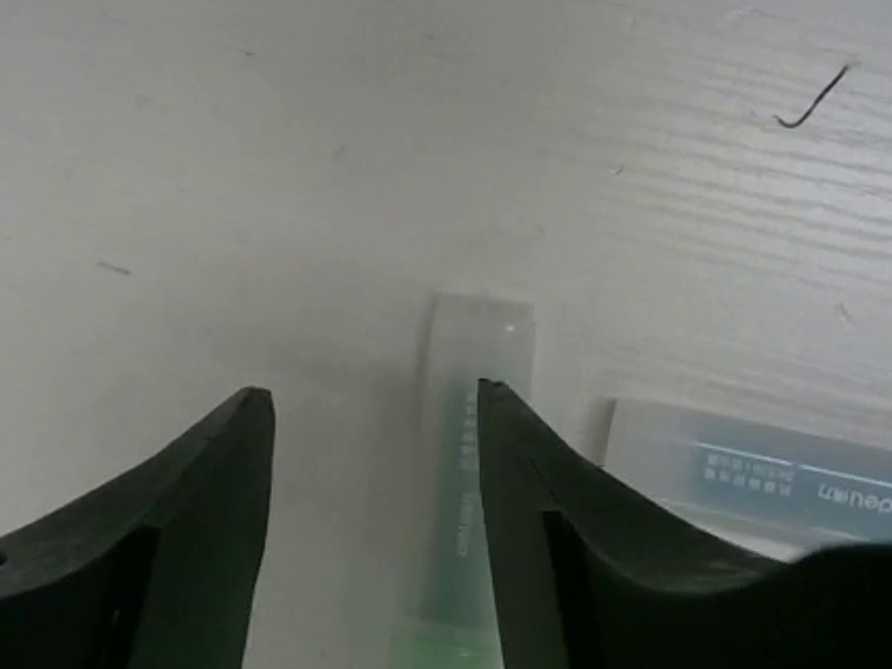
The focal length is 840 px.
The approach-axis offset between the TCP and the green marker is 3 cm.
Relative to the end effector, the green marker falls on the right.
